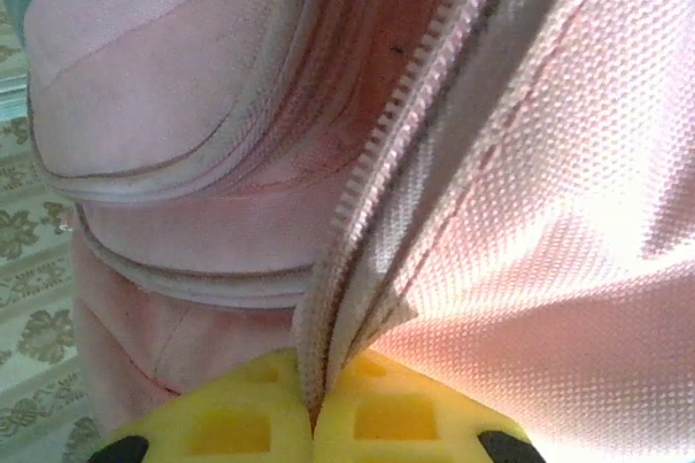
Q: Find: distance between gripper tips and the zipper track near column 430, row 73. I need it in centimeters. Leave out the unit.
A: 5.9
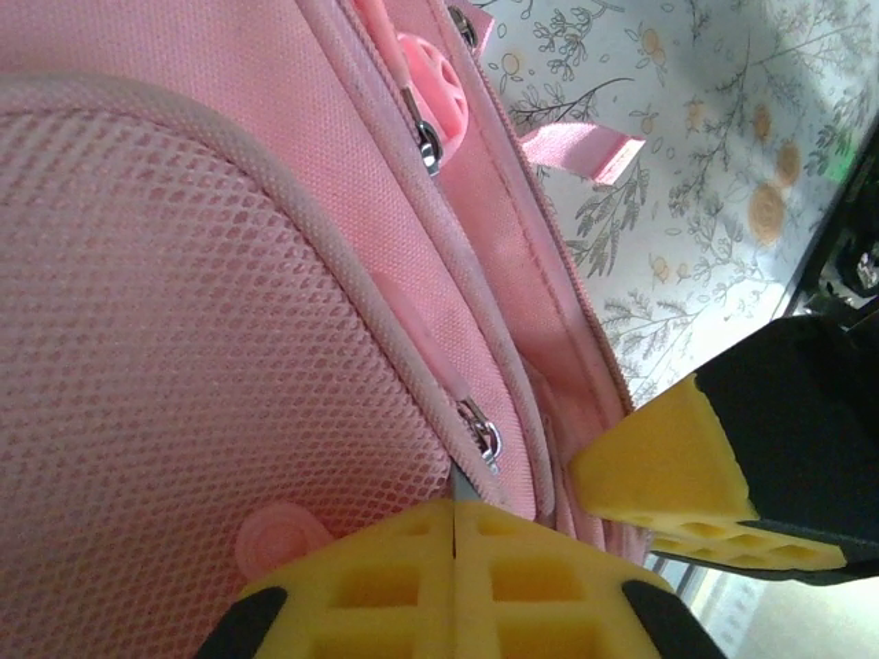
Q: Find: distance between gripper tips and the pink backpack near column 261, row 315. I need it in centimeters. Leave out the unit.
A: 4.9
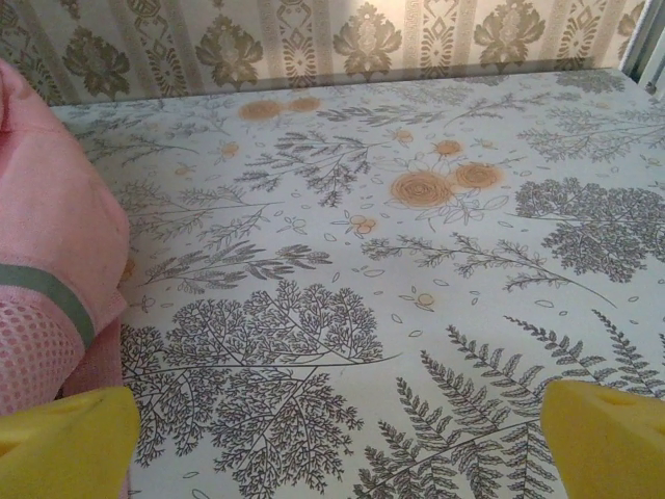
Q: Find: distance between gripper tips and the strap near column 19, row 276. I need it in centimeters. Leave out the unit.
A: 12.1
